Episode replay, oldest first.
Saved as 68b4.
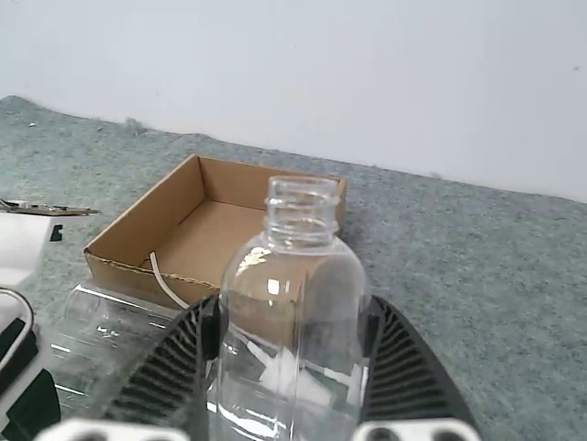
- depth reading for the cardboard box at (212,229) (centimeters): 38.5
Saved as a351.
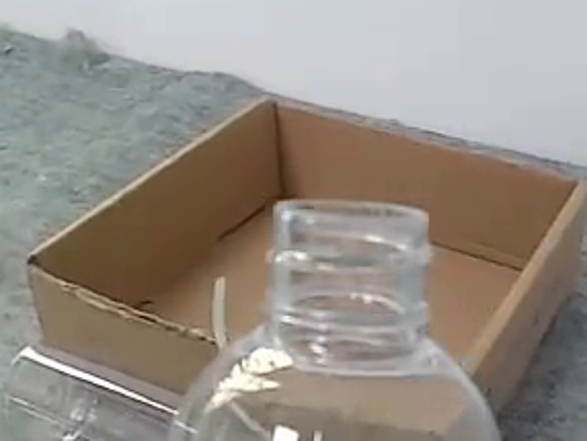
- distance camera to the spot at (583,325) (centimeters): 36.6
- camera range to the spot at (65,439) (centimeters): 31.3
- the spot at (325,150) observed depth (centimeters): 41.8
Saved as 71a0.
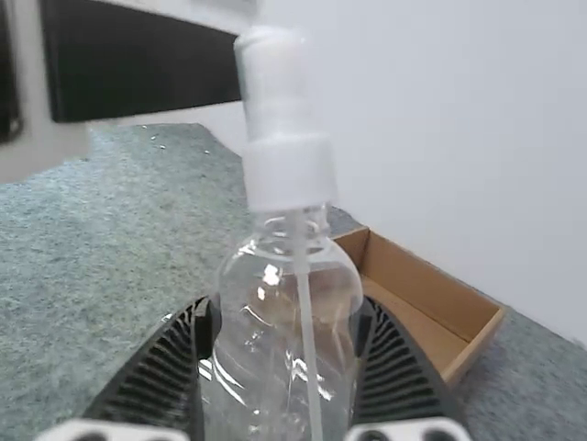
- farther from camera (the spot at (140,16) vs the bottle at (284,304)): bottle at (284,304)
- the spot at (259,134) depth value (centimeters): 10.3
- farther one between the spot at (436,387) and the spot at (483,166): spot at (483,166)
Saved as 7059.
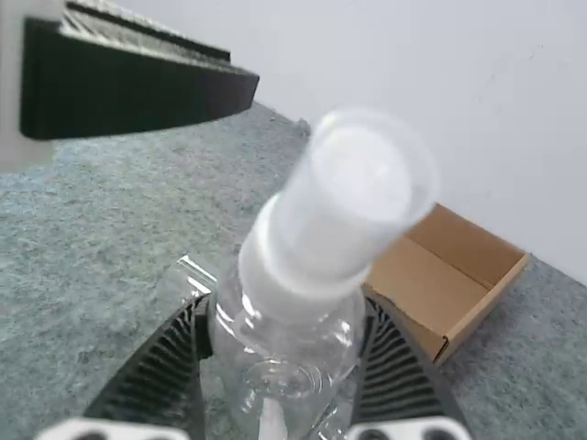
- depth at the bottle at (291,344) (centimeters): 11.3
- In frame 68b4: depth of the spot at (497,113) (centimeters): 41.2
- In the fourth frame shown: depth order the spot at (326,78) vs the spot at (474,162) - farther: spot at (326,78)
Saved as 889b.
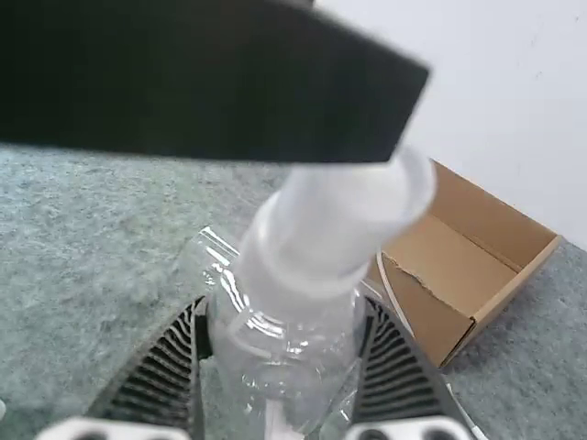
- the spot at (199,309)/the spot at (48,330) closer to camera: spot at (199,309)
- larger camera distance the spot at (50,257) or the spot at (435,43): spot at (435,43)
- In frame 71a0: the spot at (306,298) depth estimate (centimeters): 11.8
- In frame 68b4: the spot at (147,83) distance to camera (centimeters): 53.4
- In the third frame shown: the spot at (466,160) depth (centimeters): 45.6
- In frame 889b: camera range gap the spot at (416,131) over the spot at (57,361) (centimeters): 29.2
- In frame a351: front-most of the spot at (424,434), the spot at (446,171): spot at (424,434)
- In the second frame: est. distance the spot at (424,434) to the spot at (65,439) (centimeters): 22.9
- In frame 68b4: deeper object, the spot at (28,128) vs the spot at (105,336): spot at (28,128)
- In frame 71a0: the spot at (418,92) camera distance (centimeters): 47.4
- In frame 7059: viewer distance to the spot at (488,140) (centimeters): 44.3
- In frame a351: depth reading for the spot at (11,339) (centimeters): 36.2
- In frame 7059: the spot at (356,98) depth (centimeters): 53.4
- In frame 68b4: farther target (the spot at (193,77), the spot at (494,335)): spot at (193,77)
